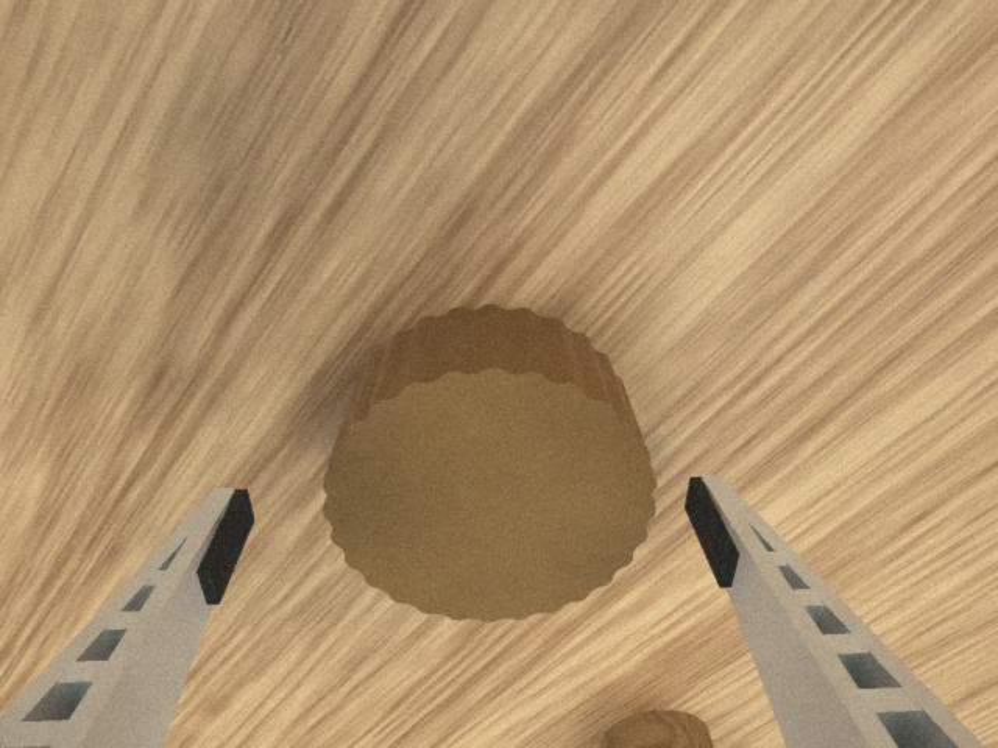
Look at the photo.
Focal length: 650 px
Compute the x-y correction (gripper frame, no approach) needed to point the gripper at the cap. -> right: 0.1 inches and up: 0.4 inches
If you want to line up with the point at (248, 179), is it a left or a right move? -> left
what move, relative to the hand itself, reaches the point at (535, 45) -> right: 0.5 inches, up: 2.9 inches and forward: 0.8 inches
how much to nudge the hand left or right for the point at (911, 35) -> right: 2.8 inches
wrist camera: gripper needs up or down to point at the point at (911, 35)? -> up
the depth at the cap? -> 4.5 inches
